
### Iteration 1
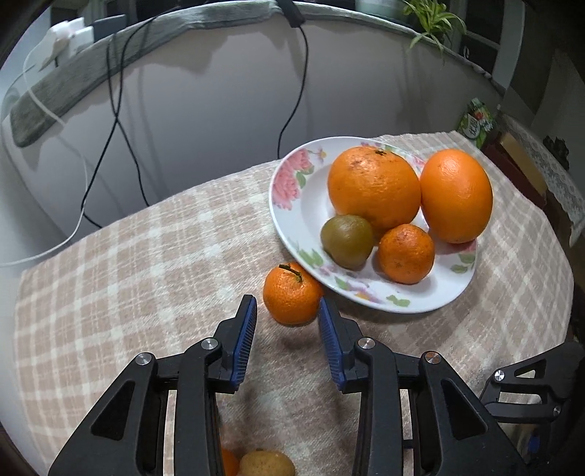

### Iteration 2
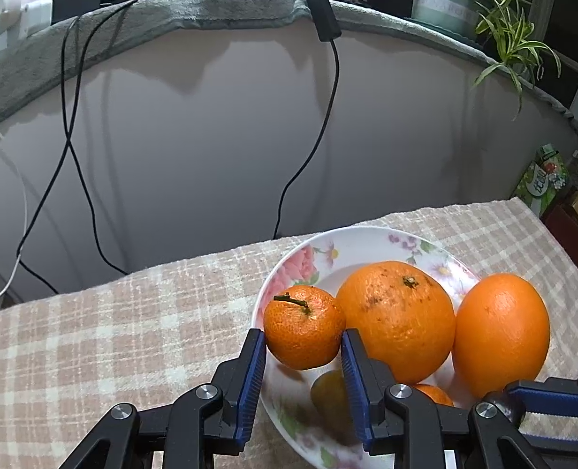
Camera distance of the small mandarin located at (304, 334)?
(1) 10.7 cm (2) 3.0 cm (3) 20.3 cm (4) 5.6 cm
1
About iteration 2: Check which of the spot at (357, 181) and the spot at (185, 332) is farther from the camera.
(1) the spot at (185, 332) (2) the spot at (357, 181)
2
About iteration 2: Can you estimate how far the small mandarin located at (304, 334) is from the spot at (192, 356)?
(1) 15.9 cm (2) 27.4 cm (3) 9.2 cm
3
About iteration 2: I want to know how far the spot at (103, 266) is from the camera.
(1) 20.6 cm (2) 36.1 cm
2
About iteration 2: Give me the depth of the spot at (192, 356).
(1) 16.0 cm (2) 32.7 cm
1
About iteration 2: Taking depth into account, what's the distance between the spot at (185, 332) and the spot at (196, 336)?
0.8 cm.
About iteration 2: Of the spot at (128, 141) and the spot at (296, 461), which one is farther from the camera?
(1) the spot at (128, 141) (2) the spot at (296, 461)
1
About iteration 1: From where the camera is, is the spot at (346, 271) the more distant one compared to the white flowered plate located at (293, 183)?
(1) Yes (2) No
2
